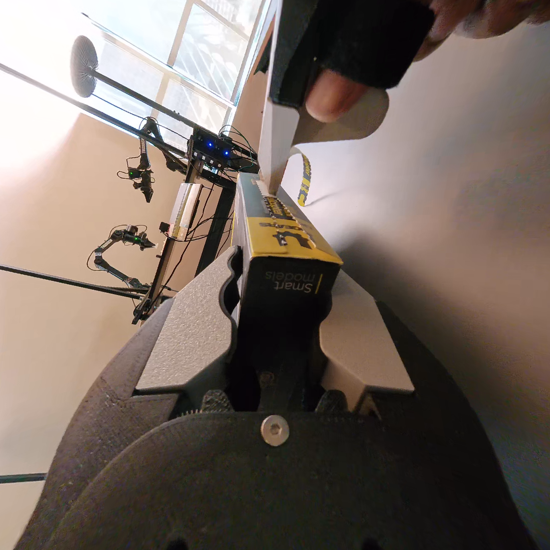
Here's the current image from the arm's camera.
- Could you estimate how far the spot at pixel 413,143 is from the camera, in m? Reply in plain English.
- The range from the camera to the spot at pixel 413,143 is 0.150 m.
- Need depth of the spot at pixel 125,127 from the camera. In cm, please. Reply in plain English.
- The spot at pixel 125,127 sits 120.3 cm from the camera.
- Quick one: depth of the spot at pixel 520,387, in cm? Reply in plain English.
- The spot at pixel 520,387 sits 7.9 cm from the camera.
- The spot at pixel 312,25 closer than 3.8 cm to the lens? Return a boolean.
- false
